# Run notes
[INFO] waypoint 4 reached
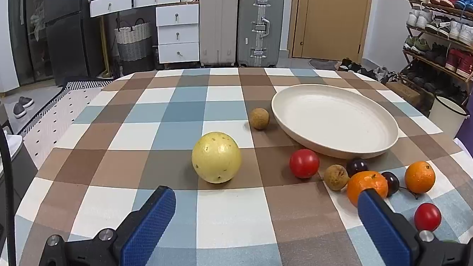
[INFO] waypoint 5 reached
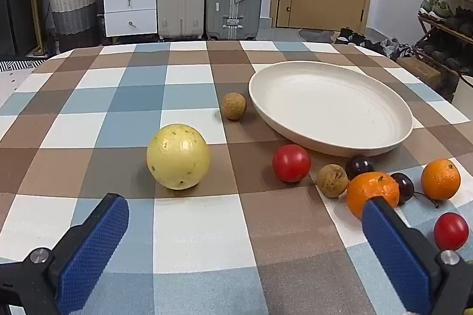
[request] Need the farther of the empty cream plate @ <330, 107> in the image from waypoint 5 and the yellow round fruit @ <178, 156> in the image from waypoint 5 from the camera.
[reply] the empty cream plate
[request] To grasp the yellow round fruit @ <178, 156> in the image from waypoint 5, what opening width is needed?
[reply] approximately 1.9 inches
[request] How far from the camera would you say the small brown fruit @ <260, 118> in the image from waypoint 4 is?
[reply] approximately 11.6 inches
